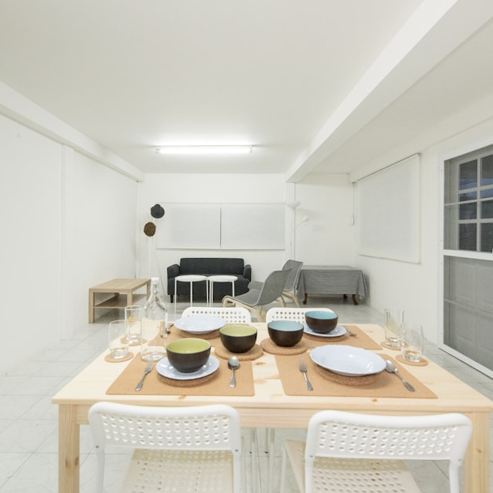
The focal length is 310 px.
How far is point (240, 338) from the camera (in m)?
1.291
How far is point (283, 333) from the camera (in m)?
1.381
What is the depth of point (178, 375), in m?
1.130
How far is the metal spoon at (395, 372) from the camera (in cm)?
115.6
